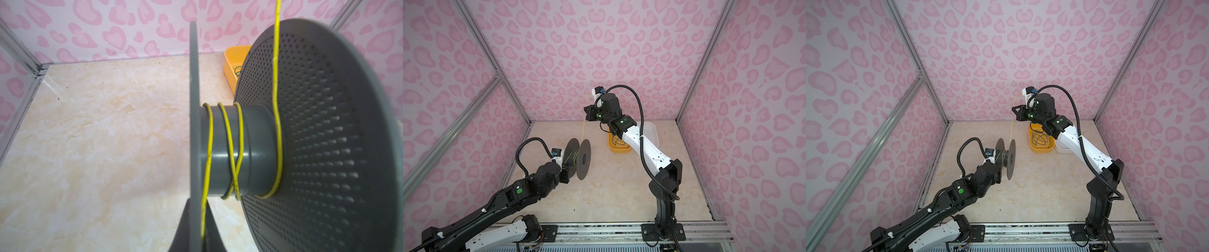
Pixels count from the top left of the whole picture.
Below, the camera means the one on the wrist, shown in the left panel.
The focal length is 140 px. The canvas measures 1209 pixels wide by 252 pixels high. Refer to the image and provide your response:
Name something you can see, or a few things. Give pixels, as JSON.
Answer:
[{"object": "spool", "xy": [257, 150]}, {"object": "yellow cable", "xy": [229, 140]}]

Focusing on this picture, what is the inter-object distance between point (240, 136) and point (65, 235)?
363 mm

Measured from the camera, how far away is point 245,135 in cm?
10.5

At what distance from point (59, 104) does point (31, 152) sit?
5.38 inches

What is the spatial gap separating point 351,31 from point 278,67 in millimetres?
830

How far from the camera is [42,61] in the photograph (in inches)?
19.77

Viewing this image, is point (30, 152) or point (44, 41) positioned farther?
point (44, 41)

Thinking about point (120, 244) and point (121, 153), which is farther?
point (121, 153)

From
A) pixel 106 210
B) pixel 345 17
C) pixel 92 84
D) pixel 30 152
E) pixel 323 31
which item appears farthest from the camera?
pixel 345 17

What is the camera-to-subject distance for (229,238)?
0.272 metres

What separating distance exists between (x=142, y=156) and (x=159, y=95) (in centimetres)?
19.1

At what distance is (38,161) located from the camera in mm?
321

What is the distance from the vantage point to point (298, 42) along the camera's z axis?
0.084 meters

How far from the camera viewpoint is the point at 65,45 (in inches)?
18.74

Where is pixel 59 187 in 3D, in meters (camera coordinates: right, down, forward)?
(-0.288, 0.121, 0.298)

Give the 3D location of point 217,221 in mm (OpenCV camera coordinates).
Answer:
(44, 180, 284)

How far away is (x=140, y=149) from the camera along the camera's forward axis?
0.351 metres

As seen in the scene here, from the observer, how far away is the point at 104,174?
12.48 inches
